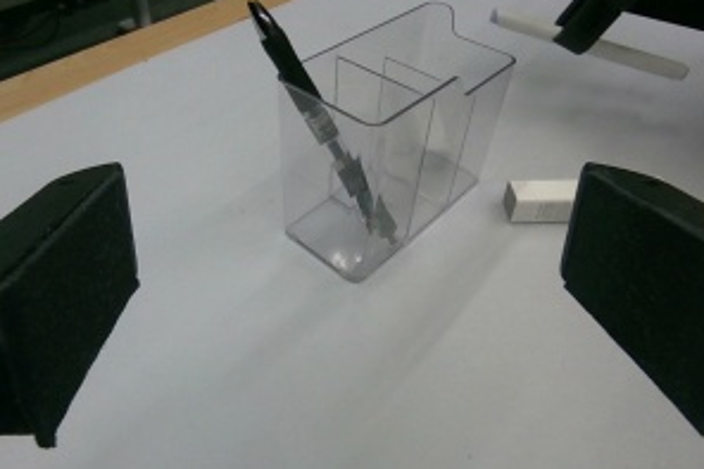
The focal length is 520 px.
Q: Considering the location of the black pen located at 274,39, what displacement along the camera's left/right, up/down and forward/back would the organizer located at 400,86 need to reach it? Use mm.
A: left by 58; up by 16; back by 19
Q: Is the 110 millimeters opening of the gripper wide enough for the organizer located at 400,86? Return a boolean.
A: false
